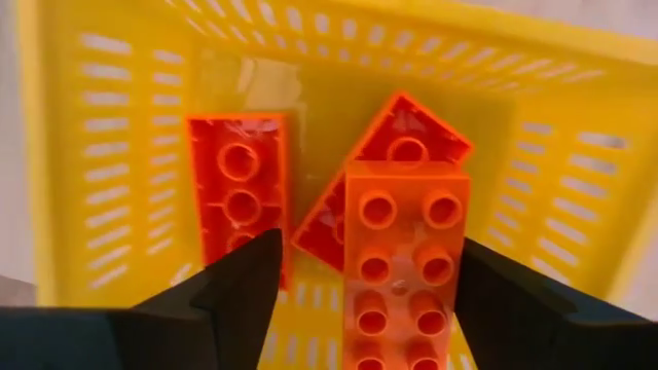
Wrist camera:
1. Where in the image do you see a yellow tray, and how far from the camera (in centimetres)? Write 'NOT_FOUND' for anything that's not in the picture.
<62, 154>, 8.2 centimeters
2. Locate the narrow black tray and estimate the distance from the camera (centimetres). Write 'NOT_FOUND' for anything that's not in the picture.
NOT_FOUND
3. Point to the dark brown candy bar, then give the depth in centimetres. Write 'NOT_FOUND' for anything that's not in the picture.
NOT_FOUND
